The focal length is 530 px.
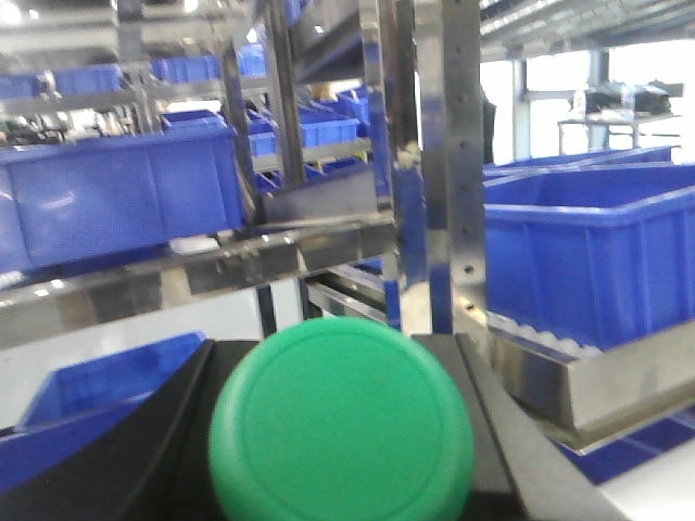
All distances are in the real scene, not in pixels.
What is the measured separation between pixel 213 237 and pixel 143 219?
0.355 feet

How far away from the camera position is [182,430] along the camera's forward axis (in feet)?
0.28

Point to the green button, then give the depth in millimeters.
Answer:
(342, 427), 78 millimeters

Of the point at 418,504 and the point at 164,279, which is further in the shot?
the point at 164,279

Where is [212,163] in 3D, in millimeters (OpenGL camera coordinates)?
(-196, 119, -864)

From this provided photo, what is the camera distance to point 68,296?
1.444 ft

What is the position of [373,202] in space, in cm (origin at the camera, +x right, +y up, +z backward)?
(4.8, 4.4, -67.1)

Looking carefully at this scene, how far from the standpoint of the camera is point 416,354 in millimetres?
87

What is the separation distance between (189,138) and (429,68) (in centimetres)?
41.9

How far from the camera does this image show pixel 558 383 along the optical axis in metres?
0.57

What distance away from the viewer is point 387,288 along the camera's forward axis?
59.6 cm

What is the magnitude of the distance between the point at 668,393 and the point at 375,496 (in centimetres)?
69.1

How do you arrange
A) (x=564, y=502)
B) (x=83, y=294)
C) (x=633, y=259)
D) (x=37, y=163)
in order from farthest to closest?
(x=37, y=163), (x=633, y=259), (x=83, y=294), (x=564, y=502)

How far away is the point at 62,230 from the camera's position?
79.0 cm

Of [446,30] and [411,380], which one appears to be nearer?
[411,380]

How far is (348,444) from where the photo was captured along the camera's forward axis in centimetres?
7.6

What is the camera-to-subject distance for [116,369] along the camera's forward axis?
1191 mm

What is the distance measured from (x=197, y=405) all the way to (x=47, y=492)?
0.092ft
